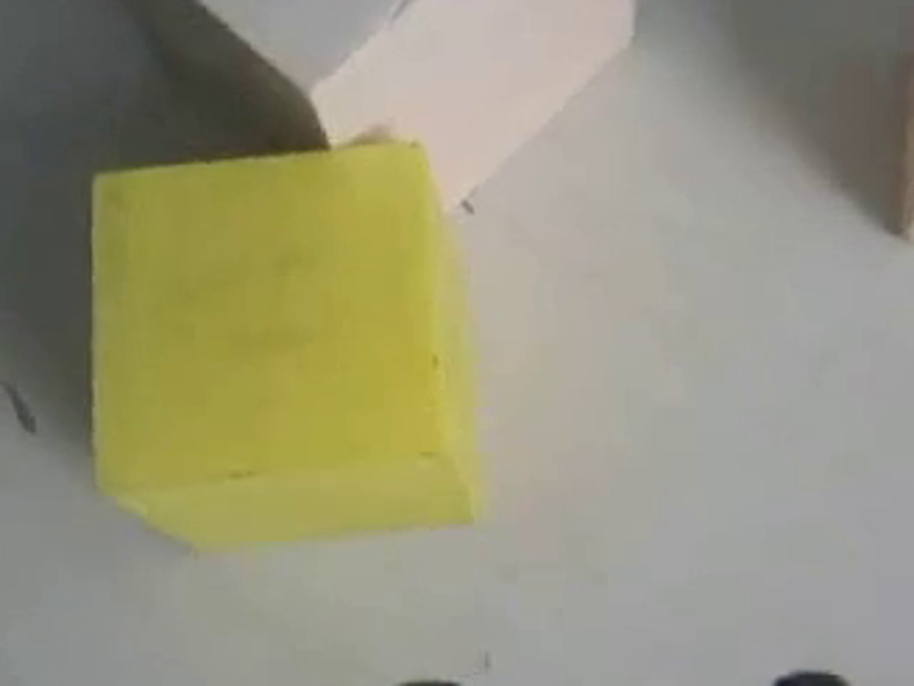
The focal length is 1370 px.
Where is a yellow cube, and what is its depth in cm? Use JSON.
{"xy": [282, 338], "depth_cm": 23.4}
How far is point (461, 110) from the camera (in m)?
0.275
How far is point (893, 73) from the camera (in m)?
0.318
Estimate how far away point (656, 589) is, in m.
0.284
